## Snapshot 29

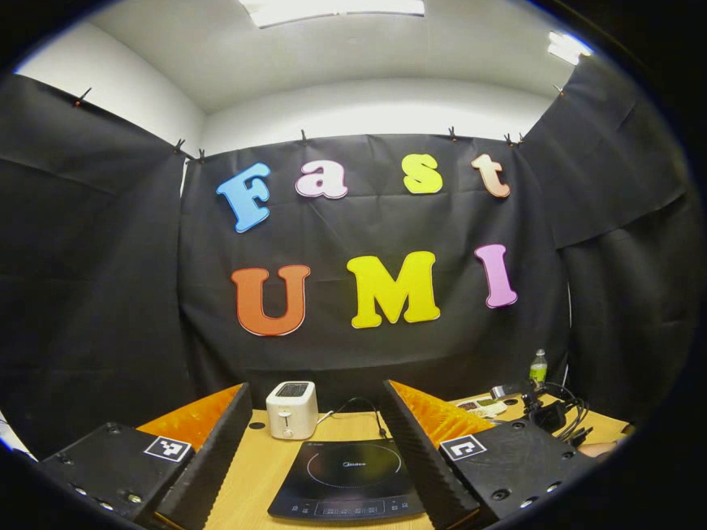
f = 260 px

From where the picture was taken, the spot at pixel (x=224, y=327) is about eight hundred seventy millimetres away.
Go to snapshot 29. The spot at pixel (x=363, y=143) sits one thousand eighty-nine millimetres from the camera.
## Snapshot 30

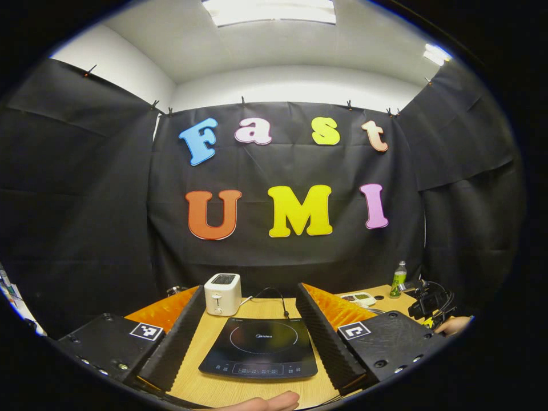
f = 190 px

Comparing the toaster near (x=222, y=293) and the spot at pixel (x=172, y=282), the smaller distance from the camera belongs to the toaster near (x=222, y=293).
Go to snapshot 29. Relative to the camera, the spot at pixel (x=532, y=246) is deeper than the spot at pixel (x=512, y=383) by one hundred forty-three millimetres.
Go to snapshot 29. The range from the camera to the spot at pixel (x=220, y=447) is seventy-two millimetres.
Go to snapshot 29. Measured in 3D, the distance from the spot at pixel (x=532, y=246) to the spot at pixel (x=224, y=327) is one thousand three hundred twenty-seven millimetres.
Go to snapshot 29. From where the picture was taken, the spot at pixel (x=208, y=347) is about eight hundred forty-three millimetres away.
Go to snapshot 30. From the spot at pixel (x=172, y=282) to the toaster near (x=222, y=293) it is five hundred three millimetres.
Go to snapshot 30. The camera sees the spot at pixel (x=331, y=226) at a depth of nine hundred twenty millimetres.
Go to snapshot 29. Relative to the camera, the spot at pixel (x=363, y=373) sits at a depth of eight hundred fifty-four millimetres.
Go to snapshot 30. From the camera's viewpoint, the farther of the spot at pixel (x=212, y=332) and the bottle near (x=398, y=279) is the bottle near (x=398, y=279).
